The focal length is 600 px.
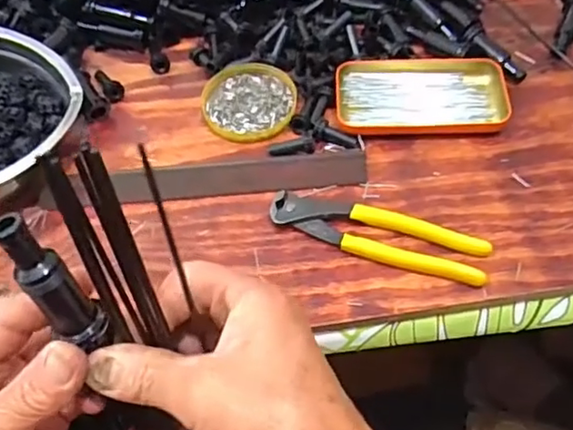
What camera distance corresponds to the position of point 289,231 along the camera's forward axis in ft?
1.547

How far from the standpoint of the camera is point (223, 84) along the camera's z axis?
561 mm

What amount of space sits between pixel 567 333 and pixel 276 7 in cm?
80.4

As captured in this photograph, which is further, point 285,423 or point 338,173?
point 338,173

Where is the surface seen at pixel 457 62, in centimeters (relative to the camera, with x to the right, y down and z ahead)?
(15.6, -13.8, 54.7)

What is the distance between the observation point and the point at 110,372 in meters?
0.253

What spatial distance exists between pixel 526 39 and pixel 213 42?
301mm

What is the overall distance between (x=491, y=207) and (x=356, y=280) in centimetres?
12.7

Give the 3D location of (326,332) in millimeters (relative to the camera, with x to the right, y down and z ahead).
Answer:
(30, 87, 444)

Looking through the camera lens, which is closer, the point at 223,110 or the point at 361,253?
the point at 361,253

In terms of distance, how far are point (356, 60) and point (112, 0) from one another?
238 mm

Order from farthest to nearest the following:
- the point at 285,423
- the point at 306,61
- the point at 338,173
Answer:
1. the point at 306,61
2. the point at 338,173
3. the point at 285,423

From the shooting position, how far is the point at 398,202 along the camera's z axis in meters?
0.484

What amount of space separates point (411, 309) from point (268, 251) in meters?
0.115

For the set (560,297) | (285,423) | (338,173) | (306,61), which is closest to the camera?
(285,423)

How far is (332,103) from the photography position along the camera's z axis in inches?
21.05

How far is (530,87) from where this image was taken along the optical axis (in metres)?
0.543

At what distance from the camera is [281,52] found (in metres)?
0.565

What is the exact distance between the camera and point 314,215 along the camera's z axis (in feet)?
1.528

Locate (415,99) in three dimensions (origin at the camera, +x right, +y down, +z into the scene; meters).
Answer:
(0.115, -0.103, 0.540)

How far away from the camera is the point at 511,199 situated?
48.0cm

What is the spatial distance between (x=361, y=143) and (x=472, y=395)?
0.798 m

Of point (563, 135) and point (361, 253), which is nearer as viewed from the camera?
point (361, 253)
